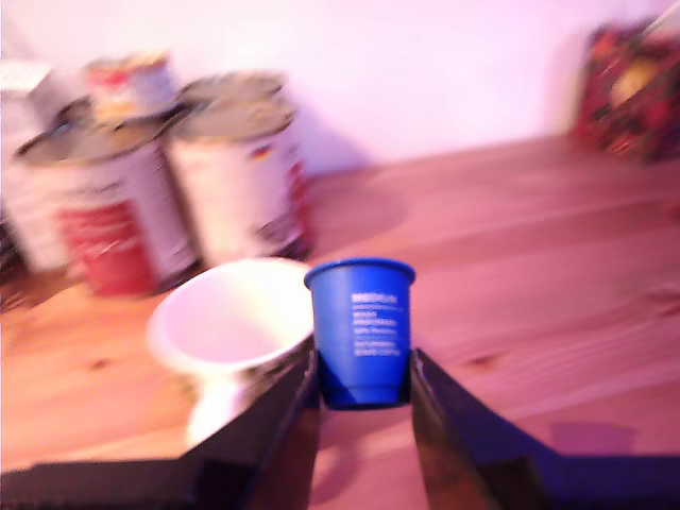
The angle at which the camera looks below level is 34°.
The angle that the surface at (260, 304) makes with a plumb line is 15°.
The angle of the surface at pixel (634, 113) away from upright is 0°.
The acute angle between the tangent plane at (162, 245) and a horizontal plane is 88°.
